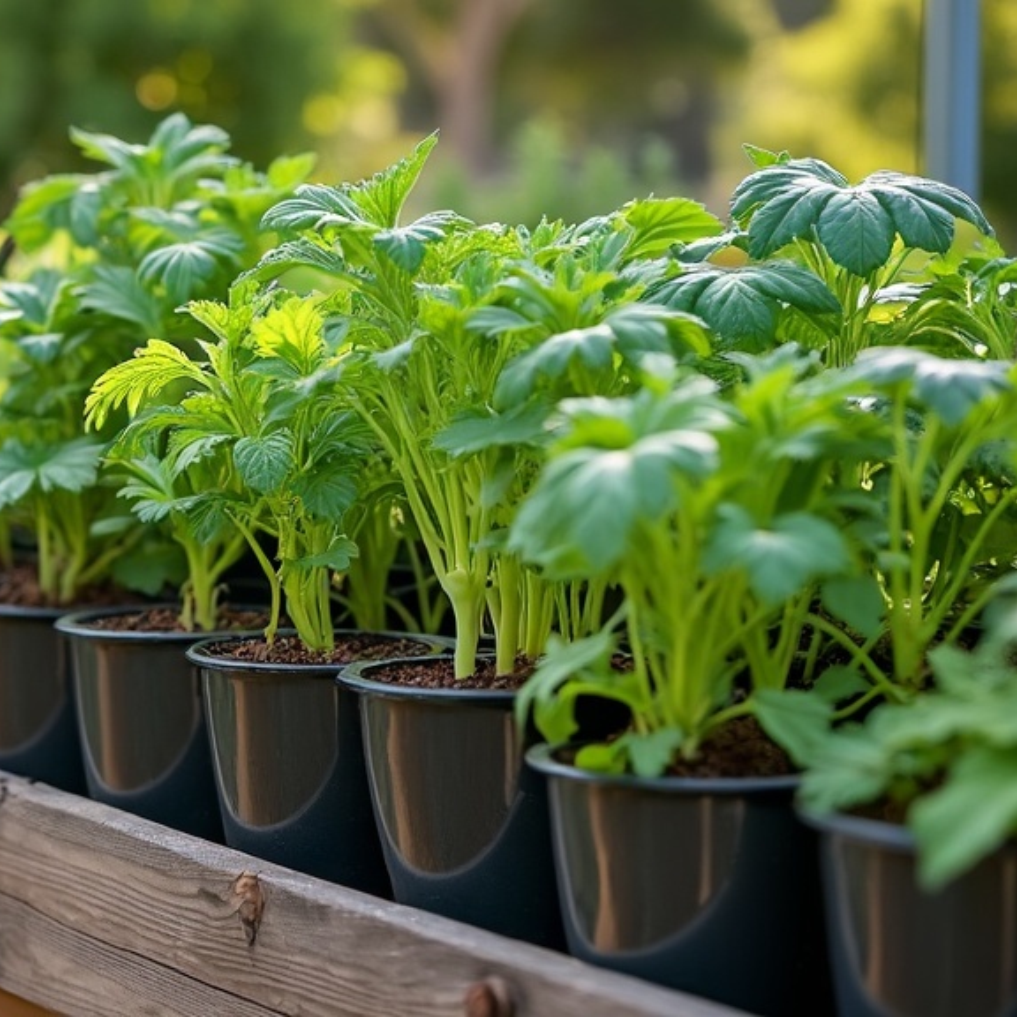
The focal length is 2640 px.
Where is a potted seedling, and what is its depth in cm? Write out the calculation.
Position in the image: (465, 493)
Opposite edges: (431, 140), (465, 917)
Apparent span = √((465 − 431)² + (917 − 140)²) = 778 px
Physical span ≈ 43.5 cm
Depth = focal length × physical span ÷ apparent span = 2640 × 43.5 ÷ 778 = 147.6 cm
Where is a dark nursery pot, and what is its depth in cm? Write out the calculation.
Position in the image: (458, 806)
Opposite edges: (382, 661), (541, 943)
Apparent span = √((541 − 382)² + (943 − 661)²) = 324 px
Physical span ≈ 17.9 cm
Depth = focal length × physical span ÷ apparent span = 2640 × 17.9 ÷ 324 = 145.9 cm
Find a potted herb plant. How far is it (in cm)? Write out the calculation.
Position in the image: (43, 414)
Opposite edges: (6, 767), (168, 120)
Apparent span = √((168 − 6)² + (767 − 120)²) = 667 px
Physical span ≈ 45.9 cm
Depth = focal length × physical span ÷ apparent span = 2640 × 45.9 ÷ 667 = 181.7 cm
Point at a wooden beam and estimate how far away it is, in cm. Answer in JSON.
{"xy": [207, 919], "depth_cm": 156.6}
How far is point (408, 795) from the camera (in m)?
1.477
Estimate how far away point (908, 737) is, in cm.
123.3
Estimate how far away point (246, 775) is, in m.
1.585
